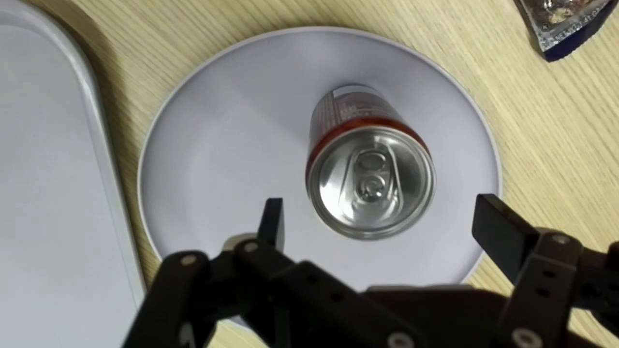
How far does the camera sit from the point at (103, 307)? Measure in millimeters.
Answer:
326 millimeters
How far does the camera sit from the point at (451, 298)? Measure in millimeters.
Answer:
90 millimeters
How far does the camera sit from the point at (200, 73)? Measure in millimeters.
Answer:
224 millimeters
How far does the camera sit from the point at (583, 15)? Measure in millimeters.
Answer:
203 millimeters
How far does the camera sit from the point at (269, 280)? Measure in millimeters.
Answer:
95 millimeters
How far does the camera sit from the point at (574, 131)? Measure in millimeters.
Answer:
248 millimeters
